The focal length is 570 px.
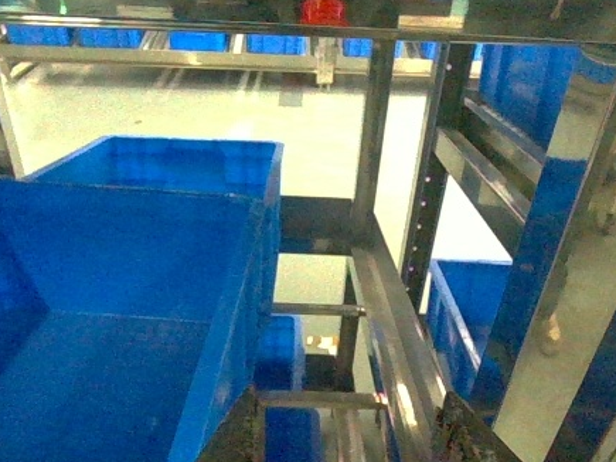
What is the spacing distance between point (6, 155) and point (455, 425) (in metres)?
1.093

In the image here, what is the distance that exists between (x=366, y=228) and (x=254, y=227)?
52.9cm

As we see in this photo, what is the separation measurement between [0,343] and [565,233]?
57.9 cm

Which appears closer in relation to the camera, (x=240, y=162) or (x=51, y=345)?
(x=51, y=345)

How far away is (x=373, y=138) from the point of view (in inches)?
39.27

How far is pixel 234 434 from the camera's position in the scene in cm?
7.8

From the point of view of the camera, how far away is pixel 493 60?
3.227 feet

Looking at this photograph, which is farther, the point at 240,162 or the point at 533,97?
the point at 240,162

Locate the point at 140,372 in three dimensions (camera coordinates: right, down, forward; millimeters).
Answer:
(-176, 149, 584)

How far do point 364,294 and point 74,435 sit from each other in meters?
0.486

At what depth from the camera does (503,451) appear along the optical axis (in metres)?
0.078

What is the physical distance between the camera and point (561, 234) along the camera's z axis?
0.282 m

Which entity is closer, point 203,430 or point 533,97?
point 203,430

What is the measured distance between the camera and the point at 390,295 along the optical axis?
2.732 feet

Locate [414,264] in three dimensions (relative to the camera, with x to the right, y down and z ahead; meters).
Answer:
(0.197, 0.065, 1.068)

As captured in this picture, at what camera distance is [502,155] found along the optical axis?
31.19 inches

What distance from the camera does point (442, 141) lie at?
89.5 cm

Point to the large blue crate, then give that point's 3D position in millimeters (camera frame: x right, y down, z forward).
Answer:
[48,350], at (-283, 131, 604)
